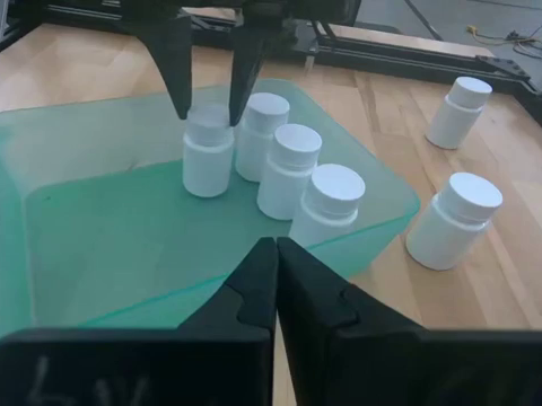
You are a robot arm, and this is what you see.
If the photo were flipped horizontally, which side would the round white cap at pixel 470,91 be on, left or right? left
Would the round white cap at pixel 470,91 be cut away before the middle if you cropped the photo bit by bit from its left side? no
